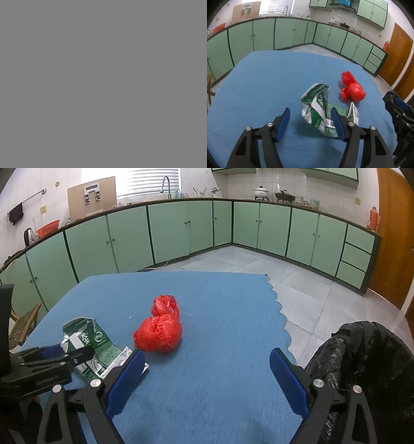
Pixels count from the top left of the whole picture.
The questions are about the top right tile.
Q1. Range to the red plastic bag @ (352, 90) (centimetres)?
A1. Around 15.6 centimetres

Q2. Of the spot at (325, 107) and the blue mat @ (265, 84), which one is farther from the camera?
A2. The blue mat @ (265, 84)

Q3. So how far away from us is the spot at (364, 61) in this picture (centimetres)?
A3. Around 157.4 centimetres

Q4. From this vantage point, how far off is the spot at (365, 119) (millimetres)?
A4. Around 146 millimetres

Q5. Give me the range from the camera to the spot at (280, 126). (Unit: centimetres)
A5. Around 7.3 centimetres

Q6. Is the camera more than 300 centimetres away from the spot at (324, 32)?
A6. Nope

